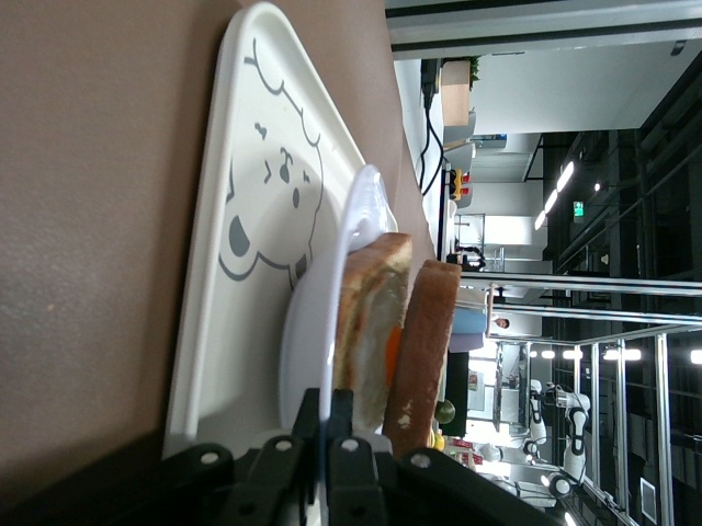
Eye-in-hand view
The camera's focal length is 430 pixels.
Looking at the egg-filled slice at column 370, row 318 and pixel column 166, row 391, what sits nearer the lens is pixel column 166, row 391.
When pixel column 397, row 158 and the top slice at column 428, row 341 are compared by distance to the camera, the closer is the top slice at column 428, row 341.
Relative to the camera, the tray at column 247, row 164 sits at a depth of 0.175m.
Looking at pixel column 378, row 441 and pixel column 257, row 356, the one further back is pixel column 257, row 356.
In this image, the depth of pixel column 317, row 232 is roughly 0.263m.
